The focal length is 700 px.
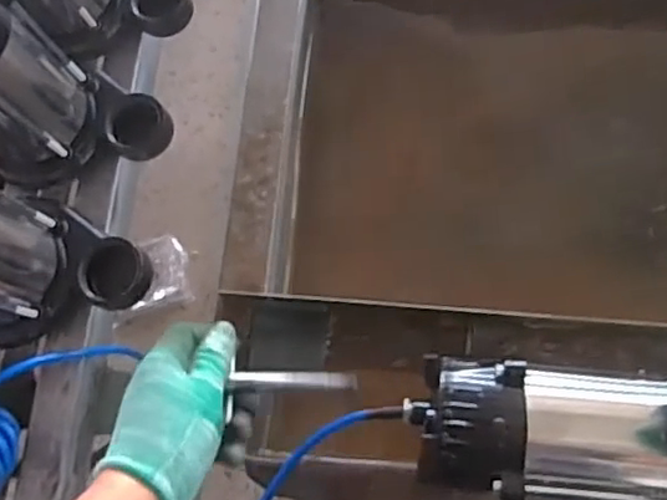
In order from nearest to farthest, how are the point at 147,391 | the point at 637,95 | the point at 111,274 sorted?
the point at 147,391 → the point at 111,274 → the point at 637,95

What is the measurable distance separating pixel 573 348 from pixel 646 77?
14.00 inches

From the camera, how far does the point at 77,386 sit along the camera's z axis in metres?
0.603

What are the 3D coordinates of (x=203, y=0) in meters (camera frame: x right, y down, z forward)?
(-0.286, -0.550, 1.468)

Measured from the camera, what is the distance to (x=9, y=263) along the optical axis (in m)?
0.559

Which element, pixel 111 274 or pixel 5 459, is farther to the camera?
pixel 111 274

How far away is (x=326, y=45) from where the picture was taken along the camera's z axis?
0.834m

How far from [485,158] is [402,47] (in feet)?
0.565

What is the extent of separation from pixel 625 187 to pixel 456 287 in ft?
0.754

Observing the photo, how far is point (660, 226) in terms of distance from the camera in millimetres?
787

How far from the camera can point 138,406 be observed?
0.474 m

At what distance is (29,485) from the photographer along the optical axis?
581 millimetres

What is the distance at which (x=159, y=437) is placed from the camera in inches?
17.90

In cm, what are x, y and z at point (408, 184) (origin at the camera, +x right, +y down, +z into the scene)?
(9.4, -8.6, 86.9)

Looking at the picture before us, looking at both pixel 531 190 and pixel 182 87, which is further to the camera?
pixel 182 87

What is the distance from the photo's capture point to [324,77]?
0.844 meters

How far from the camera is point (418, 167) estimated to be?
34.13 inches

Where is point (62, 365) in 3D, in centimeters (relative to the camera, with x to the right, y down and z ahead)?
(-22.0, 8.8, 60.1)

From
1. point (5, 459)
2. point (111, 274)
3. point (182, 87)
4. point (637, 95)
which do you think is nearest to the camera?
point (5, 459)

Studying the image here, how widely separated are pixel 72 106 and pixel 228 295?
0.212m

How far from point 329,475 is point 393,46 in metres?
0.507

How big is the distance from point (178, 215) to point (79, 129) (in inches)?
34.70
